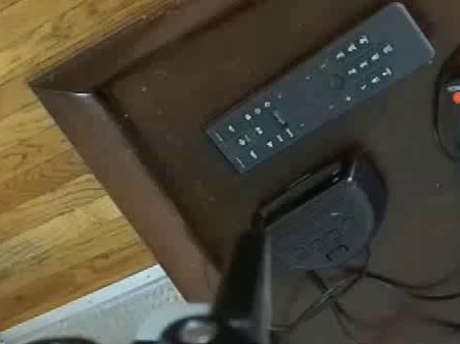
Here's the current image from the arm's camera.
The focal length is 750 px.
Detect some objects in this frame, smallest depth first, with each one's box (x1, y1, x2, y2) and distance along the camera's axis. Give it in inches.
black remote control: [205, 3, 433, 173], 19.0 in
black power adapter: [260, 153, 387, 271], 20.9 in

